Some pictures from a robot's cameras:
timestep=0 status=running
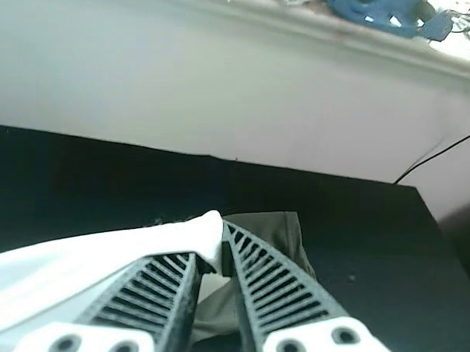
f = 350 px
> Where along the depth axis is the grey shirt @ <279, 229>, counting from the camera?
roughly 473mm
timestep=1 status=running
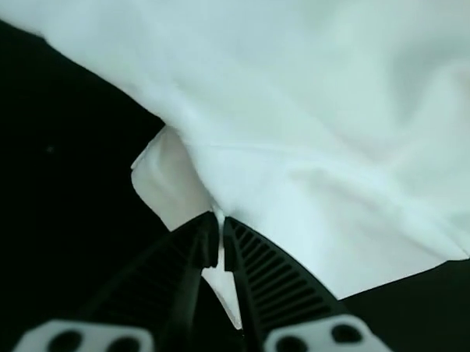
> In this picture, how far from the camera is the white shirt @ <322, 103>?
roughly 147mm
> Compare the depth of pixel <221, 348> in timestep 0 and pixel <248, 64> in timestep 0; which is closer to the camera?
pixel <221, 348> in timestep 0
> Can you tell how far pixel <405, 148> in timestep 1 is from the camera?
roughly 155mm
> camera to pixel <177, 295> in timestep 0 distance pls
roughly 95mm
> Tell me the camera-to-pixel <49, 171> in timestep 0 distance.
roughly 482mm
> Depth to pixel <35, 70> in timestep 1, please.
roughly 145mm
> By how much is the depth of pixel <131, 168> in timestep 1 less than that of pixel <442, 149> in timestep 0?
418mm
